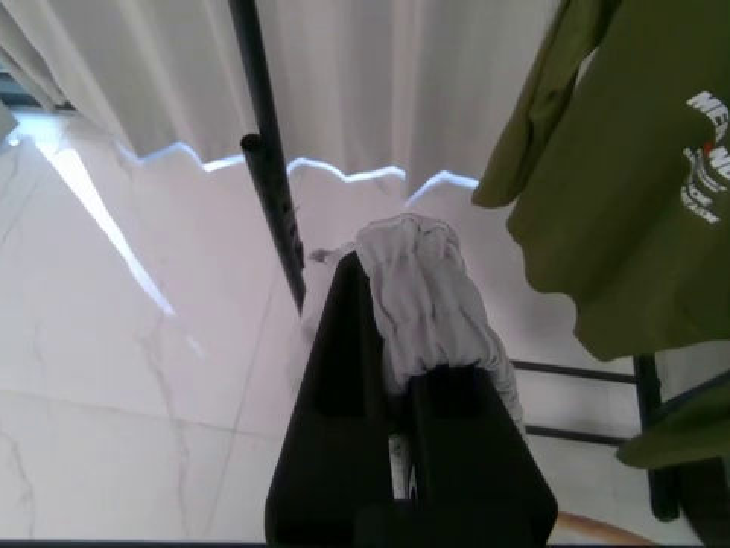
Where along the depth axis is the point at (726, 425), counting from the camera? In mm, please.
584 mm
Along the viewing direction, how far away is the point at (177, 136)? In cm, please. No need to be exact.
145 cm
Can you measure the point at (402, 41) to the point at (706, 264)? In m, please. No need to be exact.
0.79 m
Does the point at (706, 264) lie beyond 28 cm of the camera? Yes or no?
yes
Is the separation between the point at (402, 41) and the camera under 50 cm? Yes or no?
no
